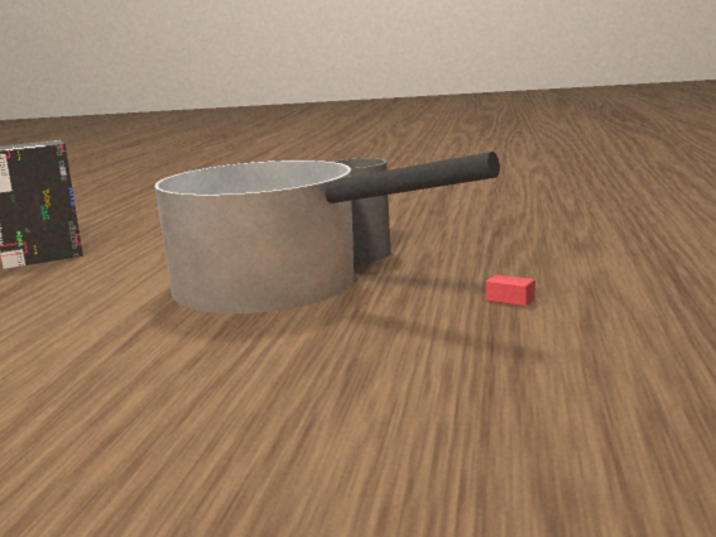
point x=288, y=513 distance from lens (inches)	16.3
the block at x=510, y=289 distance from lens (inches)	28.0
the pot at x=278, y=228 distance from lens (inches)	28.0
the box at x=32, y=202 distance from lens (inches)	37.0
